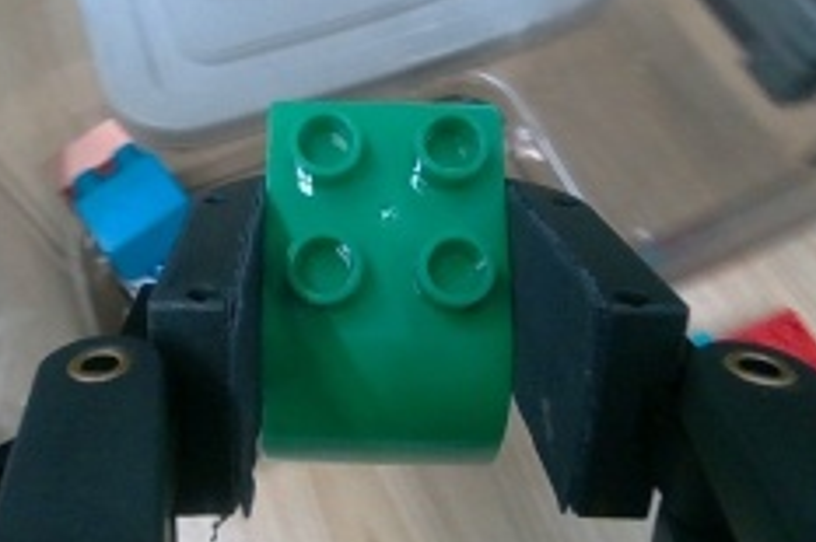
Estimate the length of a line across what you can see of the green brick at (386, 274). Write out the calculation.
Actual size ≈ 5.2 cm
Opposite edges: (386, 103), (386, 459)
Size in pixels = 459 − 103 = 356 px
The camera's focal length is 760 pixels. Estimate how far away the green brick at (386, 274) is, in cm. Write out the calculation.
Depth = focal length × actual size ÷ size in pixels = 760 × 5.2 ÷ 356 = 11.1 cm
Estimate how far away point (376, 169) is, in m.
0.112
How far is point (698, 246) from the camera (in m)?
0.161
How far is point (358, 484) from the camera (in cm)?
26.0
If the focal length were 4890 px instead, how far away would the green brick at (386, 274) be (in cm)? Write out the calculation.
Depth = focal length × actual size ÷ size in pixels = 4890 × 5.2 ÷ 356 = 71.4 cm
